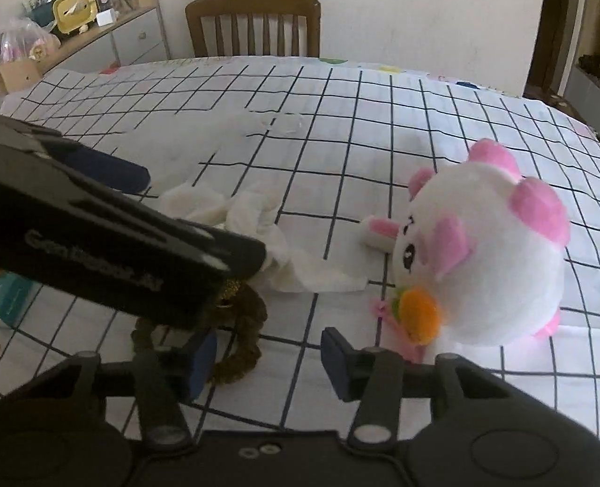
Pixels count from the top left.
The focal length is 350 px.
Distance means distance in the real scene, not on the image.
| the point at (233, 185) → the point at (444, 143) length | 19.9 cm |
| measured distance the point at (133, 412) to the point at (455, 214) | 18.1 cm |
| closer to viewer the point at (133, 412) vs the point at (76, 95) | the point at (133, 412) |
